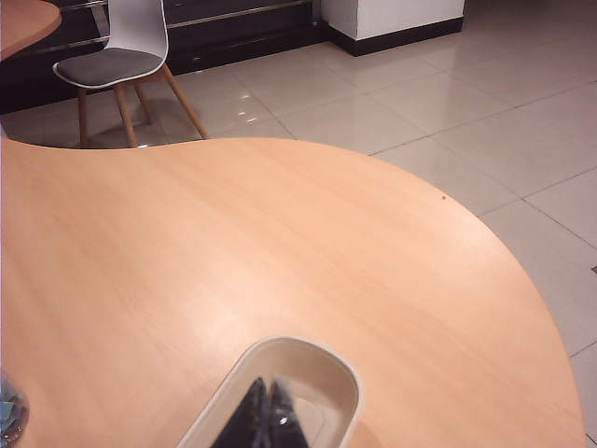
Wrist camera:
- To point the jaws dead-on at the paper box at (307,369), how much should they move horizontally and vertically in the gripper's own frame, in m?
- Move the gripper 0.008m to the right and 0.246m down.
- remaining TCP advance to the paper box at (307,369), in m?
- That'd be 0.208m.
